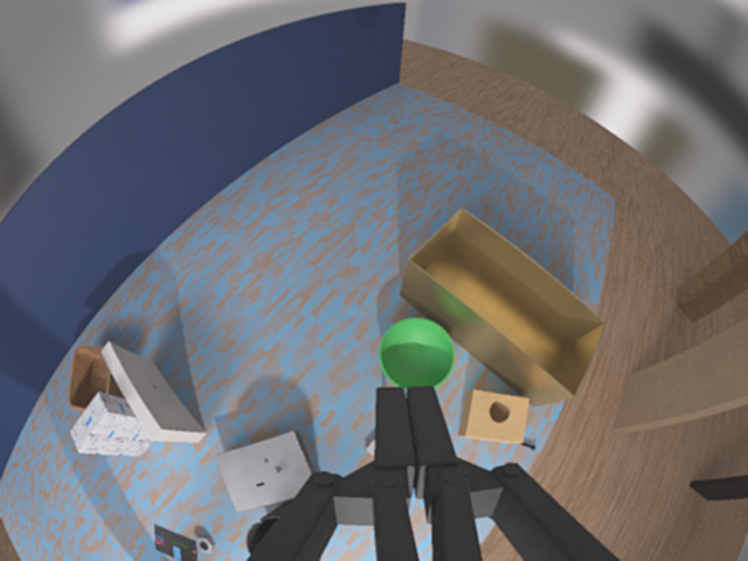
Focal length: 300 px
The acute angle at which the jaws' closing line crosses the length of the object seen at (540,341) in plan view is 42°.
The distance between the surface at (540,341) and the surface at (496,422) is 17.4 centimeters.
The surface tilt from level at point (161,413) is 90°.
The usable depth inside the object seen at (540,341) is 10.7 centimeters.
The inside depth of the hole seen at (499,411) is 3.4 centimeters.
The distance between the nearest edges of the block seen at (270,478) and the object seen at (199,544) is 9.1 centimeters.
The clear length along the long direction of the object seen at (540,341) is 28.6 centimeters.
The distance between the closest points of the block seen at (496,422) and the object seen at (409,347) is 4.2 centimeters.
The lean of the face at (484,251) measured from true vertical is 0°.
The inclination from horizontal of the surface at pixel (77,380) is 88°.
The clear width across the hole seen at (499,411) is 3.3 centimeters.
